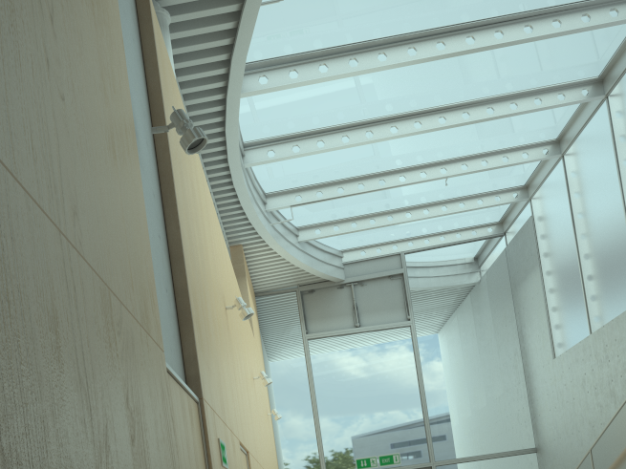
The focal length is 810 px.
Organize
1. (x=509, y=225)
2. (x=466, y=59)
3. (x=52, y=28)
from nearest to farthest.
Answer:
(x=52, y=28) → (x=466, y=59) → (x=509, y=225)

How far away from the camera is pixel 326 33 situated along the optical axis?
8.59 meters

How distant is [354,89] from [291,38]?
140cm

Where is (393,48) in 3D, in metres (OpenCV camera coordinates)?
(0.81, -1.76, 8.99)

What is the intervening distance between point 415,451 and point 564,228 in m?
4.65

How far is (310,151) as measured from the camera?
1047cm

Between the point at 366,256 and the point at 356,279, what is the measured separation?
1.55 feet

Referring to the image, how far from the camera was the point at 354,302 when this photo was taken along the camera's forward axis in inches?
597

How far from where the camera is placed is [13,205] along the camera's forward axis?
1.50 metres

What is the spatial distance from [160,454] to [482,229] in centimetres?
1369

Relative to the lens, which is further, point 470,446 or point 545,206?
point 470,446

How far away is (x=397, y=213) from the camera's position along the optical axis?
13890 millimetres

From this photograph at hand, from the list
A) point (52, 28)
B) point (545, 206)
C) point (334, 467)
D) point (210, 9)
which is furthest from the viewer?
point (334, 467)

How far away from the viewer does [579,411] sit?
11948 mm

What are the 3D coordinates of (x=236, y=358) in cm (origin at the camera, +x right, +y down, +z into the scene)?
(-66, 103, 695)

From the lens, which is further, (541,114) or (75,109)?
(541,114)

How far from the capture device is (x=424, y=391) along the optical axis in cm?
1459

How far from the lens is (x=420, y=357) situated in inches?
583

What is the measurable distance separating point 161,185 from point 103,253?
2104 mm

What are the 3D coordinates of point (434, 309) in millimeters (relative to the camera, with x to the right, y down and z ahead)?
(2225, 1331, 15123)

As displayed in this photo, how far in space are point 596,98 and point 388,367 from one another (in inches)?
235

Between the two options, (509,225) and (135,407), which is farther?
(509,225)

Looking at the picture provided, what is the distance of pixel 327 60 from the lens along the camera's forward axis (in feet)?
29.3
